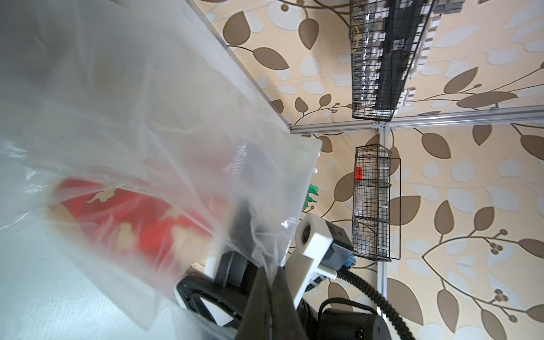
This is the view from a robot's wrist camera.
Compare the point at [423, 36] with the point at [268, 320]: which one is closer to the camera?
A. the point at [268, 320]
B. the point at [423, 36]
A
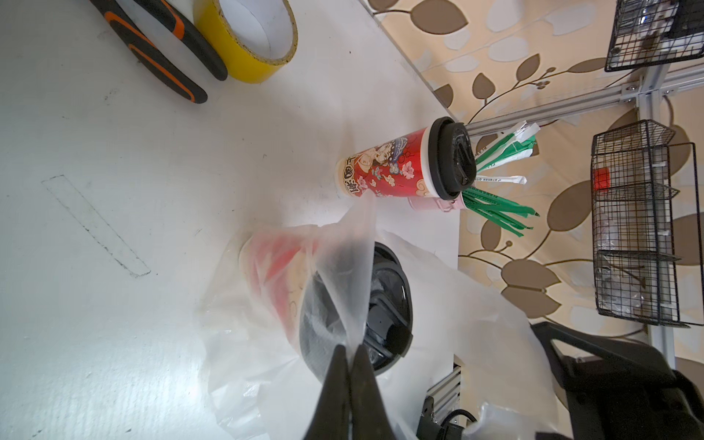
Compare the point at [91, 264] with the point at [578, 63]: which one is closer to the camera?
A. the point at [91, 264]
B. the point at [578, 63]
A
